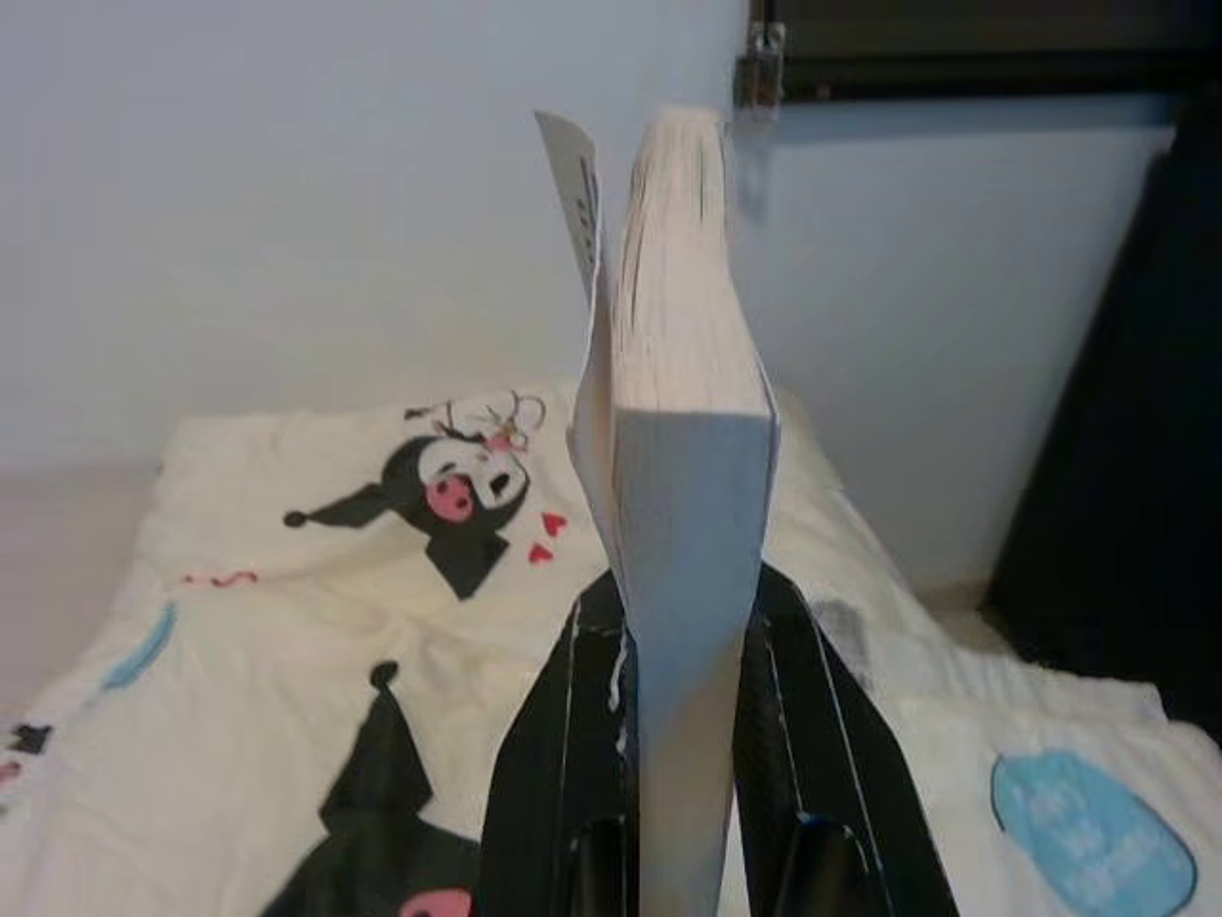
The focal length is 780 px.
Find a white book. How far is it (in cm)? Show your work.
Location: (676, 430)
Edge pixels: (597, 518), (768, 502)
Apparent size = √((768 − 597)² + (518 − 502)²) = 172 px
Real size ≈ 1.8 cm
Distance = focal length × real size / apparent size = 780 × 1.8 / 172 = 8.2 cm
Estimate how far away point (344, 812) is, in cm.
37.1
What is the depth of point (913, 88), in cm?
77.5
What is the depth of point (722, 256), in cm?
11.1
